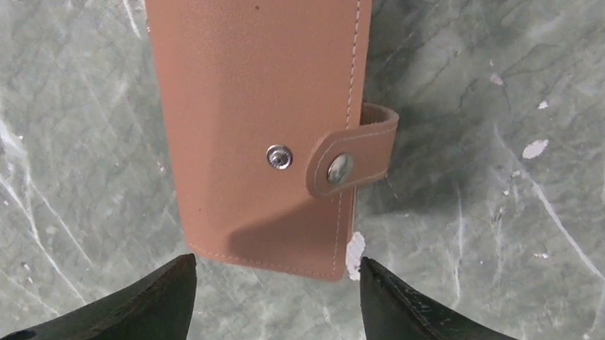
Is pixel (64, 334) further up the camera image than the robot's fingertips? No.
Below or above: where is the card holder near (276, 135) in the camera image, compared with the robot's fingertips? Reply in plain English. In the camera image, the card holder near (276, 135) is above the robot's fingertips.
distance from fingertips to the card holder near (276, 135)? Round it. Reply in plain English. The card holder sits 2 in from the gripper's fingertips.
